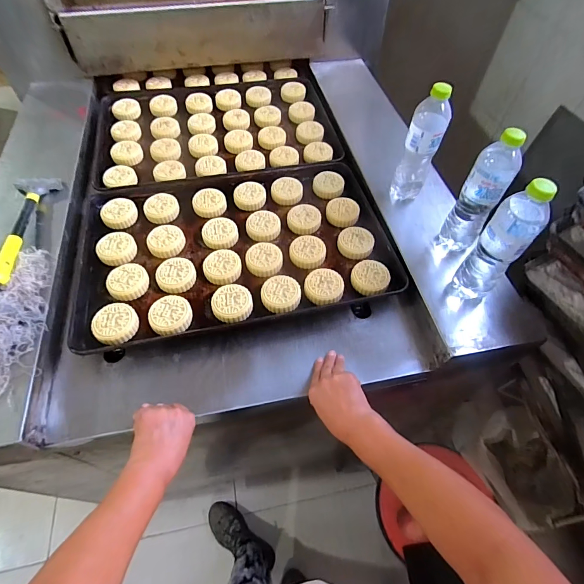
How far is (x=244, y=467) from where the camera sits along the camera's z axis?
1283 mm

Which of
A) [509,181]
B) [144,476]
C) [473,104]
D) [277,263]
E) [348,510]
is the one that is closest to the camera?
[144,476]

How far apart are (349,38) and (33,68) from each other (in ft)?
3.038

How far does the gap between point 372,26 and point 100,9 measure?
758mm

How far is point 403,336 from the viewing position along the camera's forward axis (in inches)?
25.58

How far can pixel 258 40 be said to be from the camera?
3.340 feet

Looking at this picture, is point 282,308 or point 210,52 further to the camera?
point 210,52

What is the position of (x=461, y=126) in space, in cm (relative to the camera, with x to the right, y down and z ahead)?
(73.3, -71.7, 154.1)

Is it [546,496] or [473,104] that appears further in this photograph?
[473,104]

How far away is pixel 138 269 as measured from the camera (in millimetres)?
670

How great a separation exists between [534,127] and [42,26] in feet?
4.969

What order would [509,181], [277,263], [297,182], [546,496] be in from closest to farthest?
[509,181] → [277,263] → [297,182] → [546,496]

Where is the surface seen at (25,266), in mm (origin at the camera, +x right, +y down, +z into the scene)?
(-469, -44, 627)

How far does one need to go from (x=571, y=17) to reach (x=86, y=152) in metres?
1.410

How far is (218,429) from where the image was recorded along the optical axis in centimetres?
129.7

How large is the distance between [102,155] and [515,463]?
4.394 feet

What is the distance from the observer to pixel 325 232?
780 millimetres

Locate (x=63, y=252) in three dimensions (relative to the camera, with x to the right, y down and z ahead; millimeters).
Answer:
(-448, -77, 696)

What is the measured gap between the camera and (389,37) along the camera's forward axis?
4.707 ft

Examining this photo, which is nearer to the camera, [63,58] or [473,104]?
[63,58]

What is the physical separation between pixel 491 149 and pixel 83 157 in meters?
0.867

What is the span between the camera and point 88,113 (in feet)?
3.103

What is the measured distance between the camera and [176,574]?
1086 millimetres
